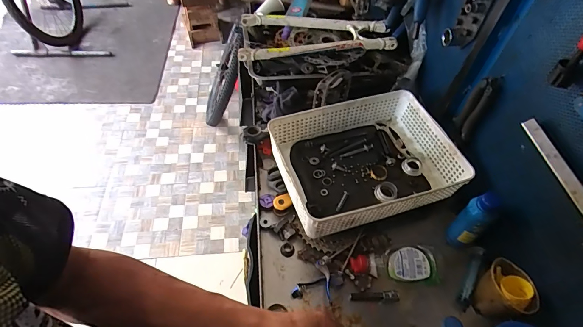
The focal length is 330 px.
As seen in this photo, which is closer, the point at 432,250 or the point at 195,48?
the point at 432,250

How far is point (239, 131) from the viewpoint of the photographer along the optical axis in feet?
6.32

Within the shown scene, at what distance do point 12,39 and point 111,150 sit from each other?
4.011ft

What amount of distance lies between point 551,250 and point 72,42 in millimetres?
2663

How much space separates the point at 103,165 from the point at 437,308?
67.09 inches

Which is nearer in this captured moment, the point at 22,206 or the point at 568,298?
the point at 22,206

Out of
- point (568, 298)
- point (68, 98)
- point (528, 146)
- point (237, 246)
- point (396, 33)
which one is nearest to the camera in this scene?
point (568, 298)

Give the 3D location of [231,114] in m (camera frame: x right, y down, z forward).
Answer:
(-0.361, -0.297, 1.975)

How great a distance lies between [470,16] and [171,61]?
2.06m

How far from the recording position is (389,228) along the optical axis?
664mm

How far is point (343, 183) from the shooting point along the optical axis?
656 millimetres

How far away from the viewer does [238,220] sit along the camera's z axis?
1.57 m

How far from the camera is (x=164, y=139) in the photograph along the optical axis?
185.5 centimetres

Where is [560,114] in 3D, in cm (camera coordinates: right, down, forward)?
(37.0, -6.8, 45.2)

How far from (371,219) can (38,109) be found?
6.902 feet

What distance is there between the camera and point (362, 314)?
1.818ft

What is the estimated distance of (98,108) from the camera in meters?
1.95

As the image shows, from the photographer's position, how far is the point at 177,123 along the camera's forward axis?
192.6 cm

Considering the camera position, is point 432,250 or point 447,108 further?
point 447,108

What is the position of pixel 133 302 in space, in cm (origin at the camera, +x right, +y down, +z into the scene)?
(-18.2, 16.0, 37.6)

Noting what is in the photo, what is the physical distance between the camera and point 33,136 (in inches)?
70.69

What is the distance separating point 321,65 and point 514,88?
1.283 feet

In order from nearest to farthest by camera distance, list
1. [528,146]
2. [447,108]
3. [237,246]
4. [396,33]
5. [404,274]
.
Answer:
[528,146] → [404,274] → [447,108] → [396,33] → [237,246]
